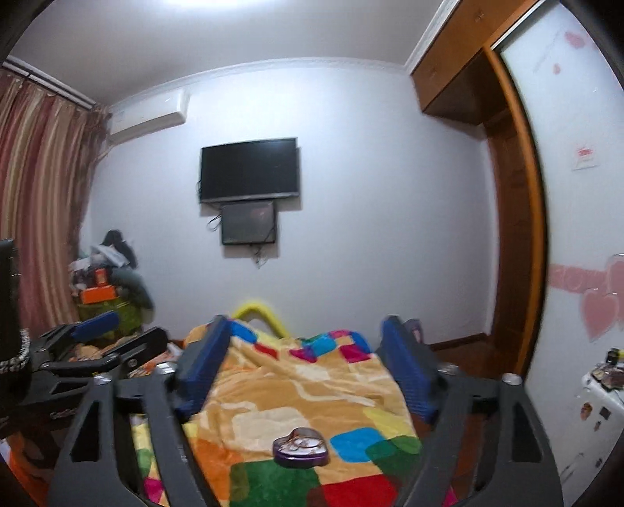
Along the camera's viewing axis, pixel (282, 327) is 170.5 centimeters out.
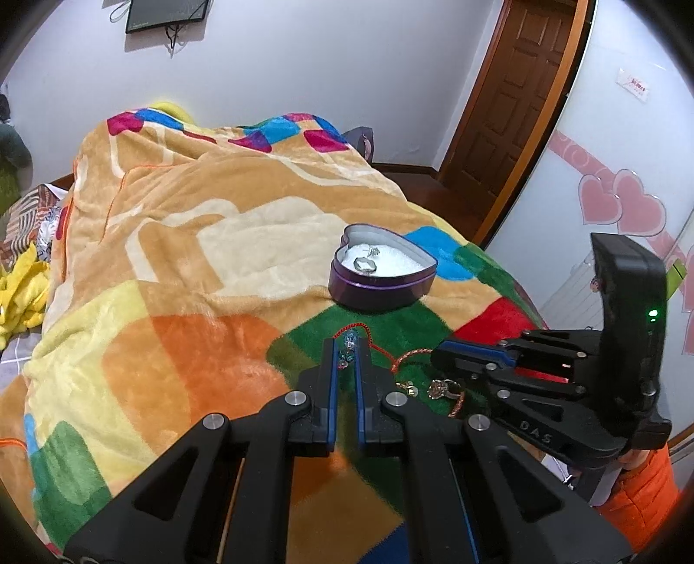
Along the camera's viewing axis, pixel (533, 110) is 118.8 centimeters out.
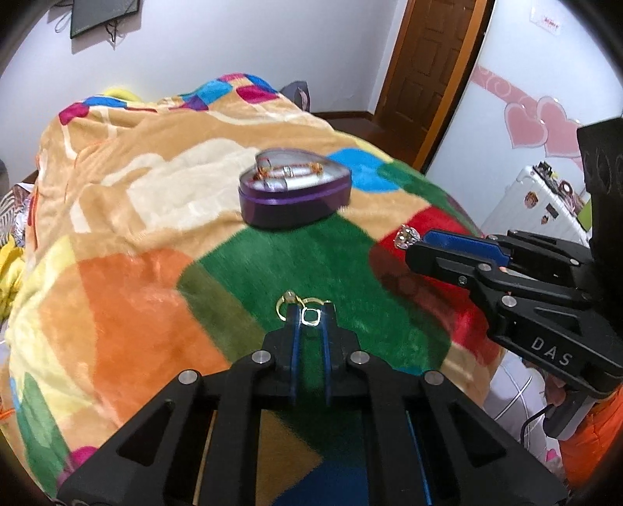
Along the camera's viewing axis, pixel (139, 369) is 8.8 centimeters out.
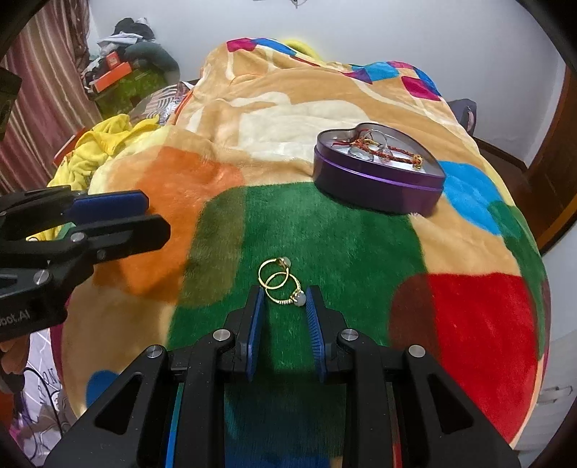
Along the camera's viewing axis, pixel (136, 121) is 79.6 centimeters out.
